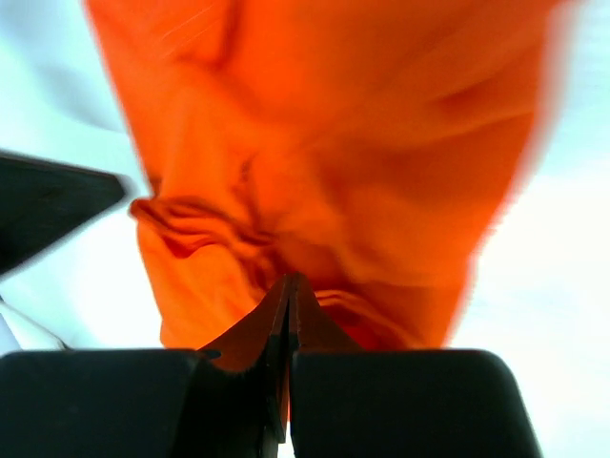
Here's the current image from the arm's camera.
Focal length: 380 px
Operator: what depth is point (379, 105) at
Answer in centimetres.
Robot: 14.8 cm
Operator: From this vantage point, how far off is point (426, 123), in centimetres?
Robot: 14.4 cm
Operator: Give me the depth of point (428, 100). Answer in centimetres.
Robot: 13.8 cm
